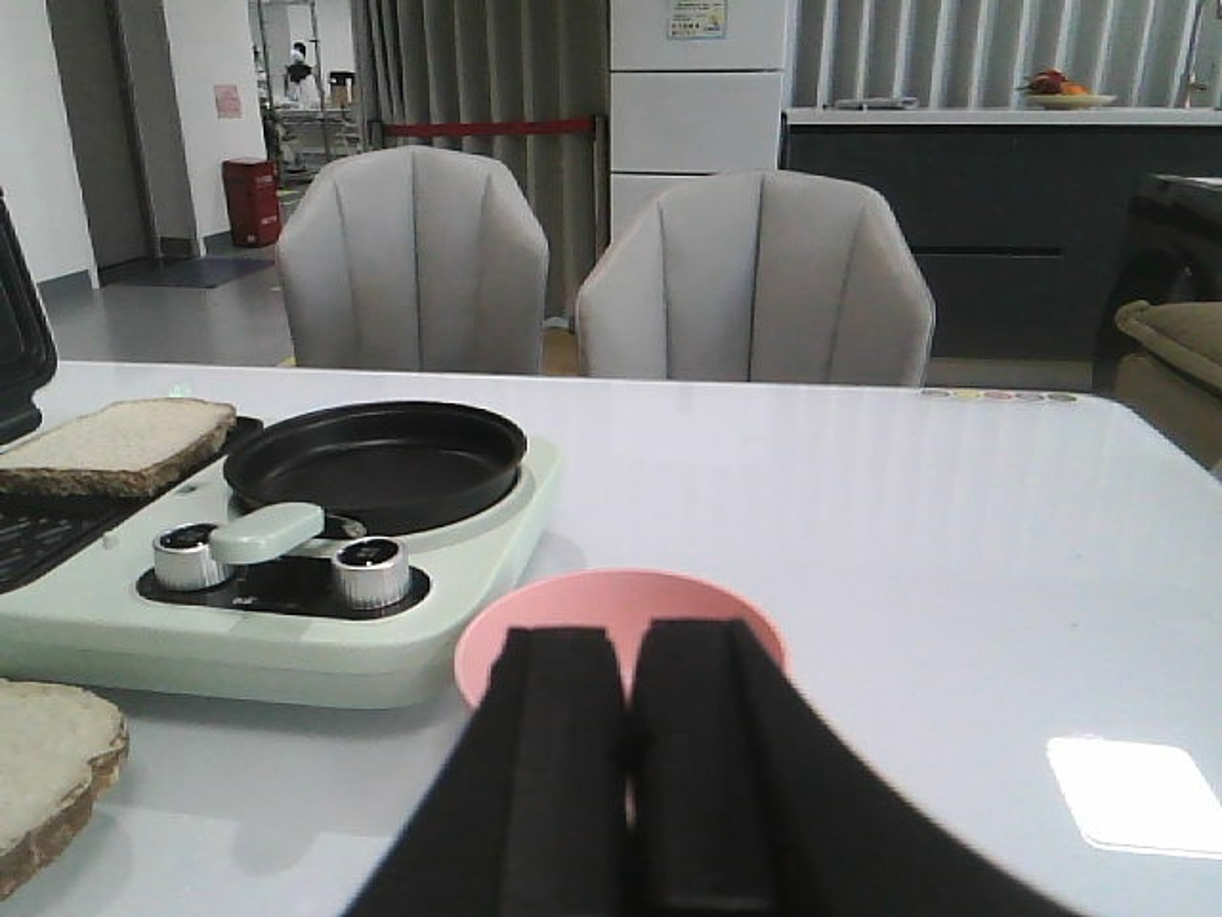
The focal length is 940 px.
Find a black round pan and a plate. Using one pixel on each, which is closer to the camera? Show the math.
Black round pan: pixel (396, 467), depth ≈ 56.5 cm
Plate: pixel (1058, 104), depth ≈ 312.8 cm
Compare the depths: 56.5 < 312.8
Answer: black round pan
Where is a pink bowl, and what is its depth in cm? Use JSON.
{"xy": [613, 600], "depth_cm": 42.9}
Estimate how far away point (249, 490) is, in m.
0.490
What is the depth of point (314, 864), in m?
0.352
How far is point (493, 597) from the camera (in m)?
0.431
